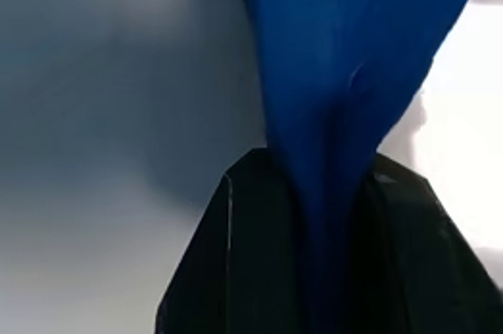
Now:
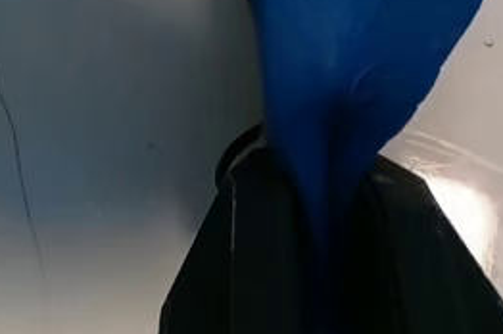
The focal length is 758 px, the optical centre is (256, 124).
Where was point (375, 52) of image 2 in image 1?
moved
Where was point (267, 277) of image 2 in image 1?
on the gripper
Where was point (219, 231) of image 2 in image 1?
on the gripper
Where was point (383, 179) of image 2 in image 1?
on the gripper
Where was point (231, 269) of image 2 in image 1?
on the gripper
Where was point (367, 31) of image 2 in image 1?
moved
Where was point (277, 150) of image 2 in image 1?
on the gripper
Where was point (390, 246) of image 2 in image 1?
on the gripper
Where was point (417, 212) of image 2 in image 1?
on the gripper
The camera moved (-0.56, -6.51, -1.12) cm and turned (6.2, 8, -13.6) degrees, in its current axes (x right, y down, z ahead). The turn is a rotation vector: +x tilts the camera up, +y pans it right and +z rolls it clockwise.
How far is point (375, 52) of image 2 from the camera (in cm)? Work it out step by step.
In image 1: it moved, so can't triangulate
Depth by eye ≈ 10.7 cm
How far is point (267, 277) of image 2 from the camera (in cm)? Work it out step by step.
In image 1: it moves with the camera, so can't triangulate
Depth by eye ≈ 8.6 cm
